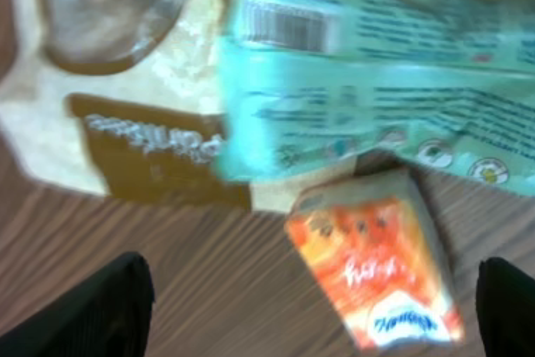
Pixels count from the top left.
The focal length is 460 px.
With y measured upward from the image's bottom edge, which of the pale green packet at (445, 73) or the orange packet at (358, 225) comes first when sorting by y ascending? Answer: the orange packet
In the camera image, which one lacks the other on its right side: the orange packet at (358, 225) or the pale green packet at (445, 73)? Answer: the pale green packet
If this photo were rotated 180 degrees, which would then sit nearer the bottom edge, the orange packet at (358, 225) or the pale green packet at (445, 73)? Answer: the pale green packet
